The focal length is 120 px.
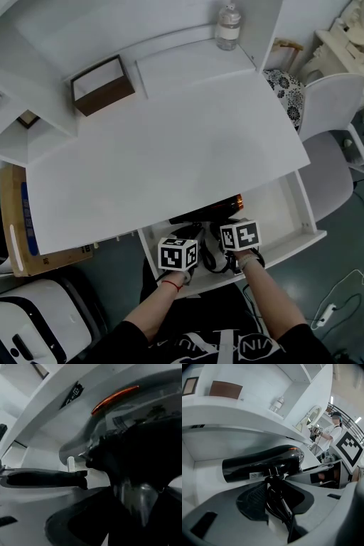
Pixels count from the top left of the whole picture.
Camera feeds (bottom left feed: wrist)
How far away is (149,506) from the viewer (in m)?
0.076

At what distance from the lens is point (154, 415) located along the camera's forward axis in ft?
0.180

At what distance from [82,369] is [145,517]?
11.3 centimetres

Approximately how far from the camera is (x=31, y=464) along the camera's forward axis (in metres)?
0.280

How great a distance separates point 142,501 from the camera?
7.8 cm

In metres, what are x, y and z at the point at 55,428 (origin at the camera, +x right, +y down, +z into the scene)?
(-0.074, -0.052, 0.254)

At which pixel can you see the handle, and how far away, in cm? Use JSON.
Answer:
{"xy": [138, 497], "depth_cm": 7.9}

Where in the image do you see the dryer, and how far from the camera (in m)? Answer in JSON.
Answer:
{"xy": [176, 418], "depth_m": 0.048}

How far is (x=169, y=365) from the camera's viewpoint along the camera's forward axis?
0.079 meters

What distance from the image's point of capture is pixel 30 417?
5.69 inches

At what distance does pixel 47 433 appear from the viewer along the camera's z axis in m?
0.283

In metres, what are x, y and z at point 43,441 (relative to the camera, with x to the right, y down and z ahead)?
(-0.112, -0.028, 0.294)

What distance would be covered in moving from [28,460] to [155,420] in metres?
0.284

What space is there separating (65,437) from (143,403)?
23.7cm

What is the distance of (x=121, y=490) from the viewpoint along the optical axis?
8.9 centimetres
